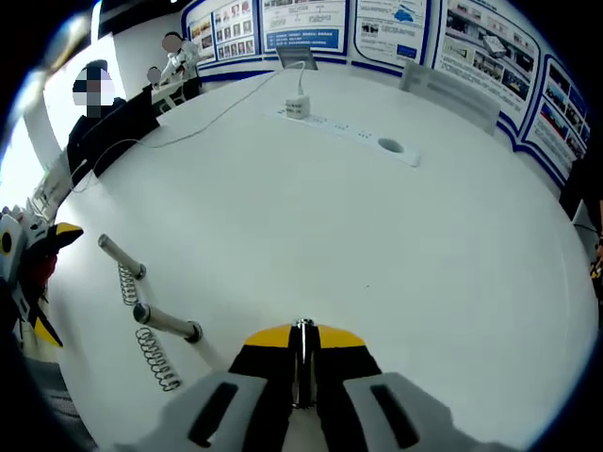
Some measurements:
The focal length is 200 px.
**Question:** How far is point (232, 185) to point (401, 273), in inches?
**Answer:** ~7.4 in

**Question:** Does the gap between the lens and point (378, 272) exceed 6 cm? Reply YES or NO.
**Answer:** YES

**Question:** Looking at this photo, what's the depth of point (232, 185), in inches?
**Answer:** ~8.0 in

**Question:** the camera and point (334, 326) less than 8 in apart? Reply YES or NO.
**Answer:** YES

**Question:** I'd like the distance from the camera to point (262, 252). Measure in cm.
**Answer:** ~15.4 cm

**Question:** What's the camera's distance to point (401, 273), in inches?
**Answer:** ~5.6 in

